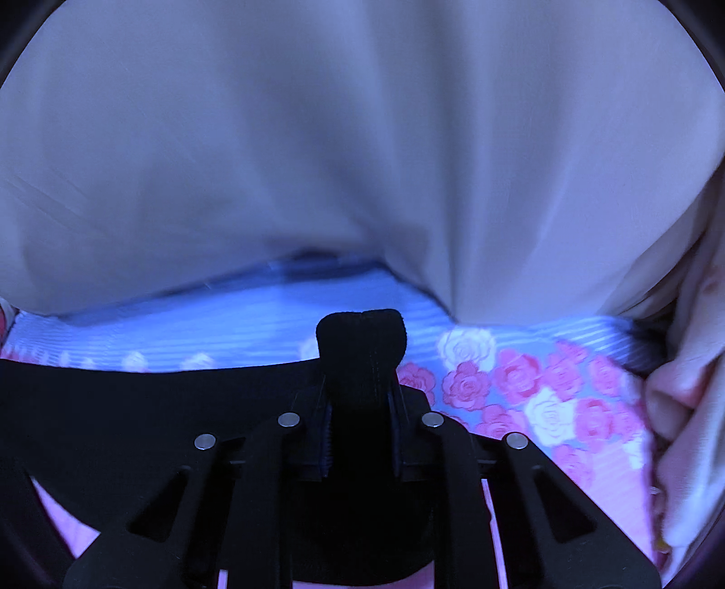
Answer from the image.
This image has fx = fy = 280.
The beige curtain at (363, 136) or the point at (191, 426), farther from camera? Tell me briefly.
That's the point at (191, 426).
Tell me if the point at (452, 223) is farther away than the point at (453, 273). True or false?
false
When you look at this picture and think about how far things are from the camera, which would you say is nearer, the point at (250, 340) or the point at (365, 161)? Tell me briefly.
Should be the point at (365, 161).
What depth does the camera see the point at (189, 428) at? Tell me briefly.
136 millimeters or so.
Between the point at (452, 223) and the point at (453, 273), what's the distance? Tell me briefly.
Around 38 millimeters.
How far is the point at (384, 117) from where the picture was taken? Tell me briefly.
97 millimeters.
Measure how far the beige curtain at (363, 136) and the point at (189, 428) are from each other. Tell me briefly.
About 189 millimeters.
